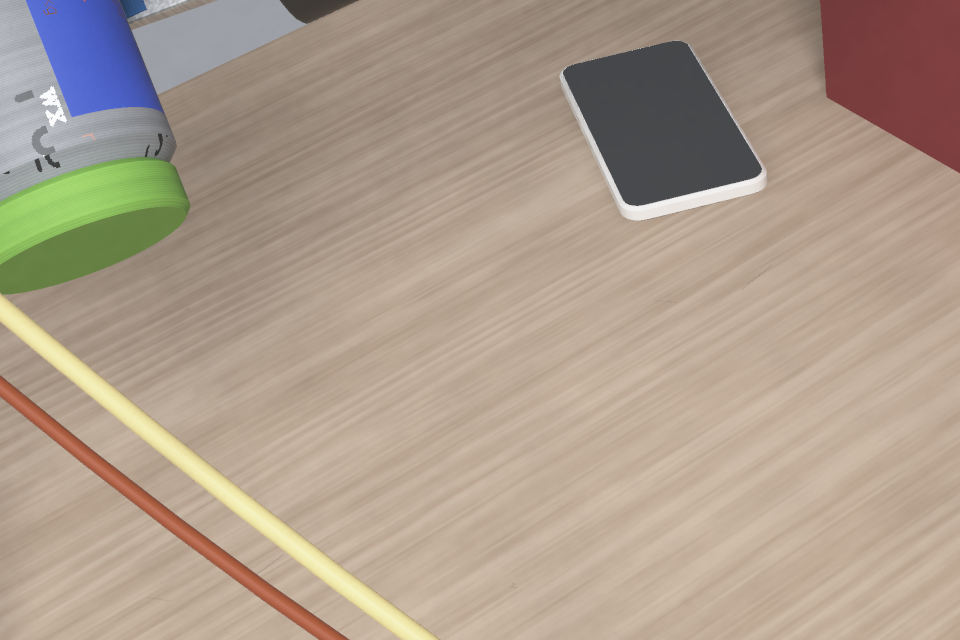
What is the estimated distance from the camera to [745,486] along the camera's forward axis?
0.744 metres

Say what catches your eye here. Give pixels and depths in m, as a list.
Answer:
- phone [661, 131]: 0.938 m

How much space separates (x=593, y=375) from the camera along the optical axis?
81.2 cm

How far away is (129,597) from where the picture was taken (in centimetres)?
74.9

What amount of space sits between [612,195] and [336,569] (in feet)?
1.780

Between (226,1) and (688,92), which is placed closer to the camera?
(688,92)

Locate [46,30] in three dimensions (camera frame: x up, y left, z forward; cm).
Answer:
(7.8, 11.7, 53.6)

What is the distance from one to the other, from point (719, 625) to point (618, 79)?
1.214ft

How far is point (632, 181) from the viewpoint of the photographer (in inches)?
35.73

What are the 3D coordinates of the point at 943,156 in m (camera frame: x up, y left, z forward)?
(0.073, -0.207, 0.891)

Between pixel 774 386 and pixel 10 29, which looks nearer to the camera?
pixel 10 29

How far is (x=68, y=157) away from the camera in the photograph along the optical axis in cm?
53.1

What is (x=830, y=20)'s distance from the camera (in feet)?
3.030

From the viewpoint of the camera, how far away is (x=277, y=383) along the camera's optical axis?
0.842 m

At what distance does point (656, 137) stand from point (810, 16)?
0.140 m

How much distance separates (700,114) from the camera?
945 millimetres

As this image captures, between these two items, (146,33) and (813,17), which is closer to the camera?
(813,17)

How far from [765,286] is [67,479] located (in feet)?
0.986
